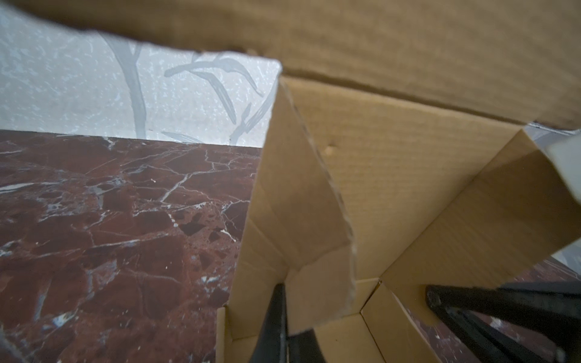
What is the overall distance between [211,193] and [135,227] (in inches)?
4.37

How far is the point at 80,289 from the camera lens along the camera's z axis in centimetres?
18.8

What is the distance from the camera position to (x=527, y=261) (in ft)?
0.350

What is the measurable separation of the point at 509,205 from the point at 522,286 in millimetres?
46

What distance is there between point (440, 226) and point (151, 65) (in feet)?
1.771

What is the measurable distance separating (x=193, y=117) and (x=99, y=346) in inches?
16.88

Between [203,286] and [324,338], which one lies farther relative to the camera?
[203,286]

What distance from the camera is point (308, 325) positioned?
6.3 centimetres

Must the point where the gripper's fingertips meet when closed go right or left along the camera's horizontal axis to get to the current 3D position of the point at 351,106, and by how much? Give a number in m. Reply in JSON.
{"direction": "right", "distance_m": 0.018}

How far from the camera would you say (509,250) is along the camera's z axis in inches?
4.41

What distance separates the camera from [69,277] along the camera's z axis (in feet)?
0.636

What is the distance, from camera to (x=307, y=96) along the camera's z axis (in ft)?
0.181

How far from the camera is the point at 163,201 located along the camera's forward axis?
0.990ft

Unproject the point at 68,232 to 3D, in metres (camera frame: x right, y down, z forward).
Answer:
(-0.251, 0.056, 0.231)

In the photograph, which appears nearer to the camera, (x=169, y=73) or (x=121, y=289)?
(x=121, y=289)

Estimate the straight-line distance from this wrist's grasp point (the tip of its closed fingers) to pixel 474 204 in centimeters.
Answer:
12.1

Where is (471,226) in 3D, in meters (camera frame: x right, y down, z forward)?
(0.112, 0.027, 0.126)

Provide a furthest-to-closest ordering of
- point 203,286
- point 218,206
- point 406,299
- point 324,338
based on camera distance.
1. point 218,206
2. point 203,286
3. point 324,338
4. point 406,299

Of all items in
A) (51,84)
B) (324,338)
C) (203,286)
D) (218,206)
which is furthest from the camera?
(51,84)

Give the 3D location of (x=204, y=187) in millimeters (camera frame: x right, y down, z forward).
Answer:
(-147, 12, 351)

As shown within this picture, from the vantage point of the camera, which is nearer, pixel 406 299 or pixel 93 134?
pixel 406 299

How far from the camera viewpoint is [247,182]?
39.0cm

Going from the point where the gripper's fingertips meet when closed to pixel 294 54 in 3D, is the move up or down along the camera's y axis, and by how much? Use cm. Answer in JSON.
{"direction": "up", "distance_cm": 7.8}

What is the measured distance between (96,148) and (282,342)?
483mm

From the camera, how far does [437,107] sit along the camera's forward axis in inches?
2.89

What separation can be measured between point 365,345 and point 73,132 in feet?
2.021

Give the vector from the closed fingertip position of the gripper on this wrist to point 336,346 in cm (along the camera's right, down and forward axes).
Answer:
(4.4, 9.4, 9.4)
